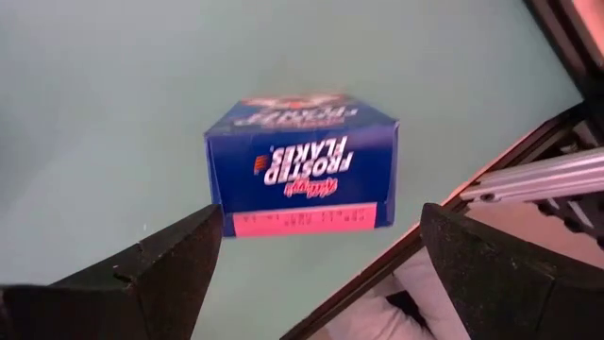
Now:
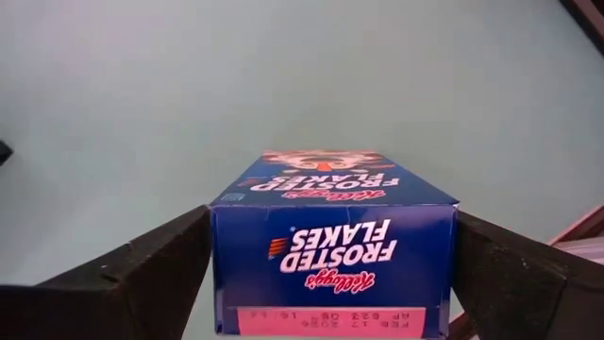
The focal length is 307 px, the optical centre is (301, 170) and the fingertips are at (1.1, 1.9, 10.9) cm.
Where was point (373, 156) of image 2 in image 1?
[339, 96]
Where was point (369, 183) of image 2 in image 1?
[333, 114]
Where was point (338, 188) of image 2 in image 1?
[307, 119]
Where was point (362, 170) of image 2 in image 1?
[328, 105]
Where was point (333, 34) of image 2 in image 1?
out of view
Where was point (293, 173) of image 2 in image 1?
[269, 110]
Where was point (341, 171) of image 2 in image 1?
[309, 106]
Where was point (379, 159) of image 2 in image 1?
[344, 97]
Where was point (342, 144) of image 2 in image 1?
[309, 88]
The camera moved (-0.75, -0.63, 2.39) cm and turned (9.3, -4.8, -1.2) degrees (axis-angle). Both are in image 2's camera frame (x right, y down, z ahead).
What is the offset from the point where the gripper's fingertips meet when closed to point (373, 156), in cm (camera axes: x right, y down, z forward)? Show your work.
Same point in image 1: (339, 96)
Lens distortion: small
With the camera's turn undone = (339, 96) rotated by (-9.3, 4.8, 1.2) degrees = (365, 148)
Parallax in x = 365 - 373 = -8 px, too small to triangulate
Depth ≈ 19.3 cm
Right of the camera = (x - centre x) × depth / focal length = (373 - 301) × 19.3 / 307 = 4.5 cm
Down from the camera = (y - centre y) × depth / focal length = (156 - 170) × 19.3 / 307 = -0.9 cm
Offset = (right, down, depth) - fingertips = (4.5, -0.9, 19.3) - (1.1, 1.9, 10.9) = (3.4, -2.8, 8.4) cm
Between the fingers? no
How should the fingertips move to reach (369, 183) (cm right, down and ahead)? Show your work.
Same point in image 1: (333, 114)
Lens distortion: small
With the camera's turn undone = (333, 114) rotated by (-9.3, 4.8, 1.2) degrees = (359, 165)
Parallax in y = 165 - 183 = -18 px
Pixels from centre = 165 - 170 = -5 px
Depth = (focal length × move down - pixels from centre × move ahead) / parallax = (307 × (-0.63) - (-5) × 2.39) / (-18) = (-193.41 - (-11.95)) / (-18) = -181.46 / (-18) = 10.1 cm
Right of the camera = (x - centre x) × depth / focal length = (369 - 301) × 10.1 / 307 = 2.2 cm
Down from the camera = (y - centre y) × depth / focal length = (183 - 170) × 10.1 / 307 = 0.4 cm
Offset = (right, down, depth) - fingertips = (2.2, 0.4, 10.1) - (1.1, 1.9, 10.9) = (1.1, -1.5, -0.8) cm
Between the fingers? maybe
